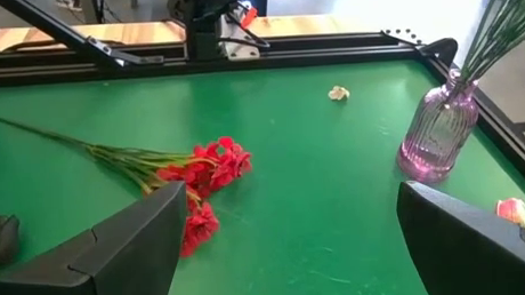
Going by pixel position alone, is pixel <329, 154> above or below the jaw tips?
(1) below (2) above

(2) above

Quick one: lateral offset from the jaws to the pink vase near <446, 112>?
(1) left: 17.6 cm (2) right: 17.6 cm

(2) right: 17.6 cm

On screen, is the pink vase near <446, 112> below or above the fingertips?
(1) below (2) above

(2) above

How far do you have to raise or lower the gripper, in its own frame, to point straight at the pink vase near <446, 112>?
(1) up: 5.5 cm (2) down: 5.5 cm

(2) down: 5.5 cm

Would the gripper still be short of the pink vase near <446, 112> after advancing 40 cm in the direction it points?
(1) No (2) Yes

(1) No

